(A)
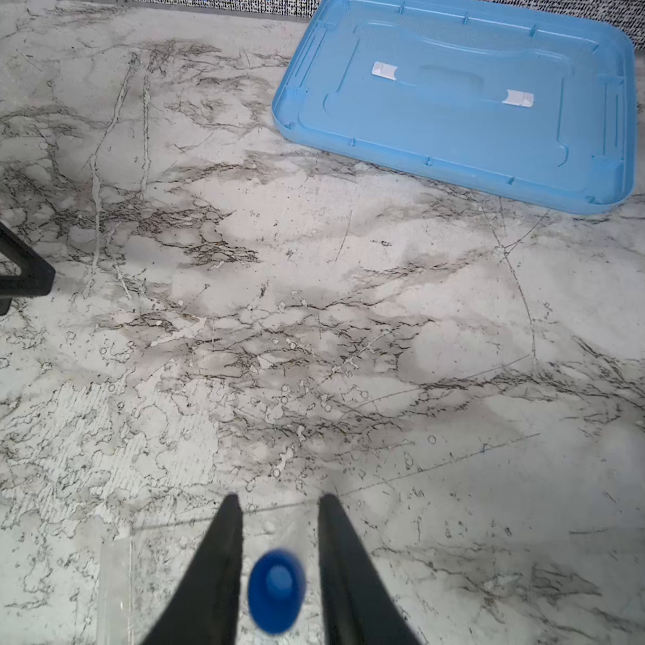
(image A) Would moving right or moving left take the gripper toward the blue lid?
right
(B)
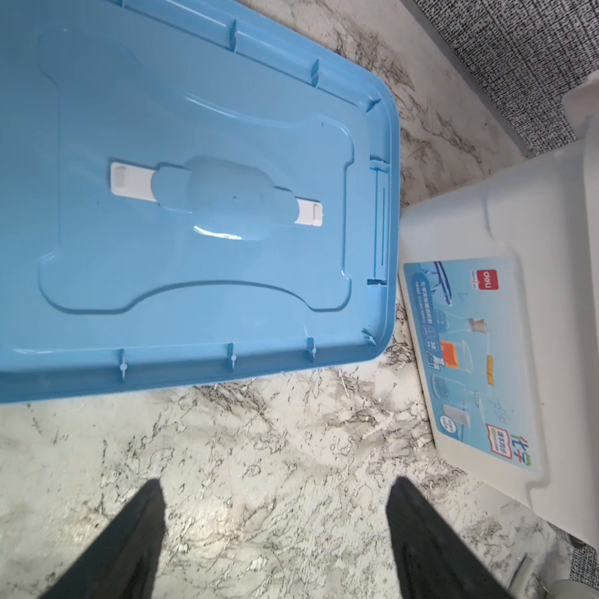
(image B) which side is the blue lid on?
left
